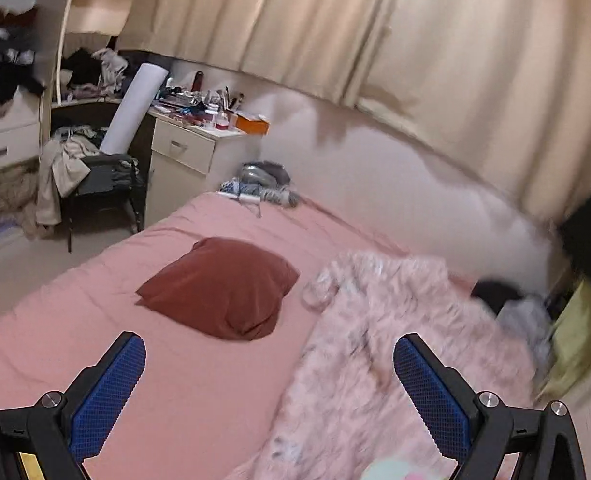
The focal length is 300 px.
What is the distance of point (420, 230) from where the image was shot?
4.741ft

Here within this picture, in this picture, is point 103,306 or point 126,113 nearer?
point 103,306

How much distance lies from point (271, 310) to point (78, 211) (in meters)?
1.179

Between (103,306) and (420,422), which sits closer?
(420,422)

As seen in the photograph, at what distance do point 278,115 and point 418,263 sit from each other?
1.013 metres

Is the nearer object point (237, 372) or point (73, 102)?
point (237, 372)

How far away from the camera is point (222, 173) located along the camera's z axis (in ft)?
4.472

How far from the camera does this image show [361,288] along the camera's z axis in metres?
1.031

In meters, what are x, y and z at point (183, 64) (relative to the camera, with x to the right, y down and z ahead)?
(-0.656, -1.088, 1.505)

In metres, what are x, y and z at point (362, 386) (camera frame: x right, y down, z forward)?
(0.197, 0.408, 0.753)

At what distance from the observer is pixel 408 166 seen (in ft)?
4.439

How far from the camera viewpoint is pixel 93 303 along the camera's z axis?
66.1cm

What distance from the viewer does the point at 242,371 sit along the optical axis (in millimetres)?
699

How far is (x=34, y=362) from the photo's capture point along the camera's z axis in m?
0.438

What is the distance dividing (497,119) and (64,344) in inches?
69.69

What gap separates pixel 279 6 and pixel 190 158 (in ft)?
2.958

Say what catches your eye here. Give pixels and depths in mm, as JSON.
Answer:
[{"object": "chair", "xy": [99, 178], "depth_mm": 1217}, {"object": "pink bed", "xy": [51, 353], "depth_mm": 484}, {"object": "dark red pillow", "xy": [220, 289], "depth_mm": 767}, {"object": "fluffy pink blanket", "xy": [366, 362], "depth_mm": 826}, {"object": "cluttered desk", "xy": [191, 130], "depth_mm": 1218}]

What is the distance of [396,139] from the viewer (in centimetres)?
132.3
